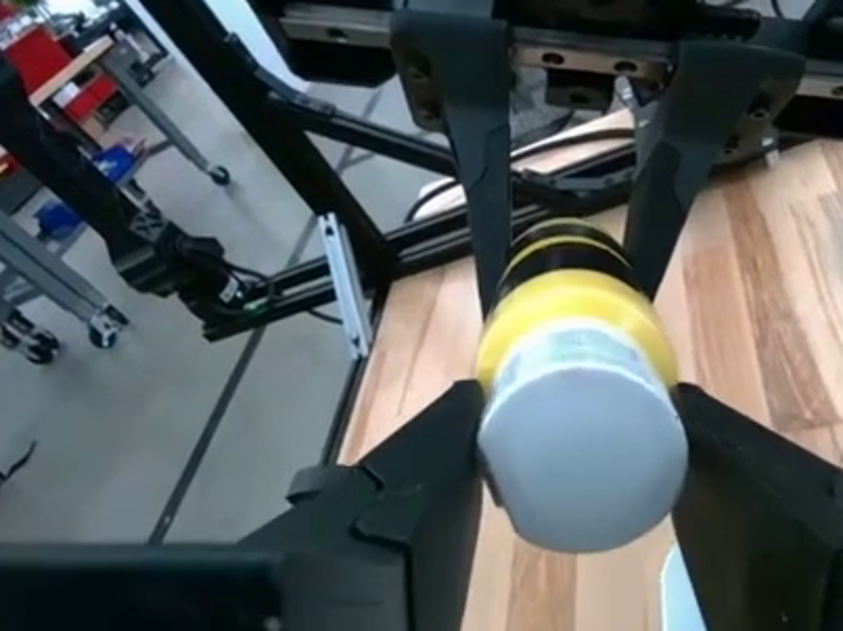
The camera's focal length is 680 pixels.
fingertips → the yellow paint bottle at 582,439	3 centimetres
